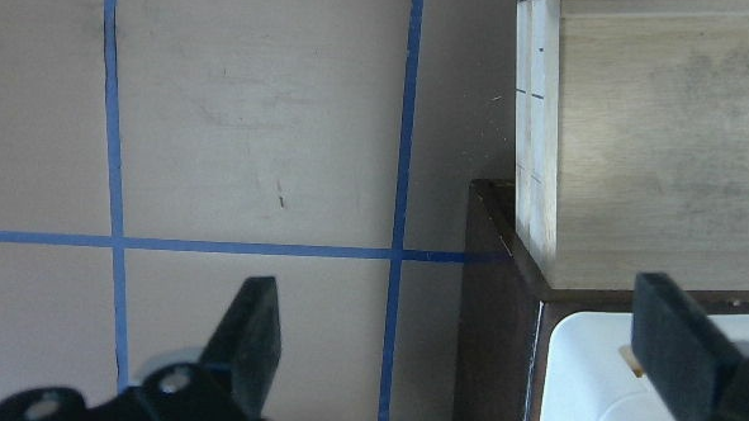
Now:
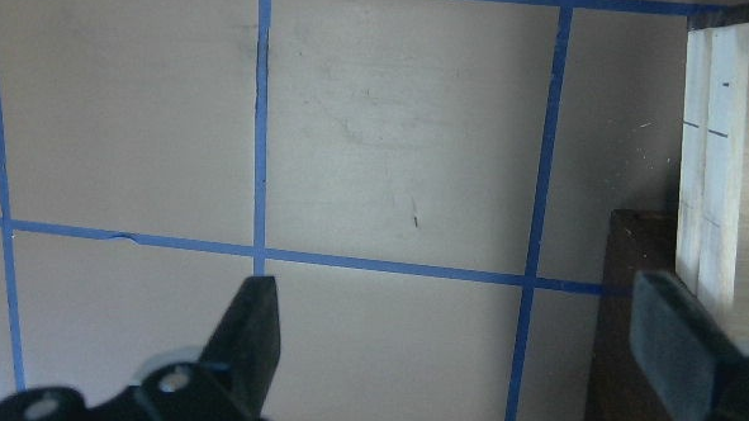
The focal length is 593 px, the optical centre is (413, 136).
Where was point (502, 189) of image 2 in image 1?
[365, 165]
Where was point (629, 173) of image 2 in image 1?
[485, 144]
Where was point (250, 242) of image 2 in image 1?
[107, 232]
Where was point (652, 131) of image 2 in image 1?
[504, 103]
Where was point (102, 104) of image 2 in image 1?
out of view
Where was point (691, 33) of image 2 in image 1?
[518, 5]
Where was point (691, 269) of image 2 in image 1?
[525, 226]
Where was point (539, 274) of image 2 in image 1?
[405, 246]
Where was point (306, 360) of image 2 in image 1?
[175, 350]
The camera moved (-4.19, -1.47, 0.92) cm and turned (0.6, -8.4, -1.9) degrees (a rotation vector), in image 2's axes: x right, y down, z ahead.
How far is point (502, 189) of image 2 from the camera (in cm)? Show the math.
Same point in image 1: (365, 165)
Lens distortion: small
Corrected for the turn = (365, 165) rotated by (-0.6, 8.4, 1.9) degrees = (451, 171)
Shift in x = 451 - 502 = -51 px
Pixels from centre = 451 - 413 = 38 px
Depth = (focal length · move right - pixels from centre · move ahead) / shift = (593 · (-4.19) - 38 · 0.92) / (-51) = (-2484.67 - 34.96) / (-51) = -2519.63 / (-51) = 49.4 cm
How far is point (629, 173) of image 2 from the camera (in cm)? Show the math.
Same point in image 1: (485, 144)
Lens distortion: small
Corrected for the turn = (485, 144) rotated by (-0.6, 8.4, 1.9) degrees = (575, 154)
Shift in x = 575 - 629 = -54 px
Pixels from centre = 575 - 413 = 162 px
Depth = (focal length · move right - pixels from centre · move ahead) / shift = (593 · (-4.19) - 162 · 0.92) / (-54) = (-2484.67 - 149.04) / (-54) = -2633.71 / (-54) = 48.8 cm
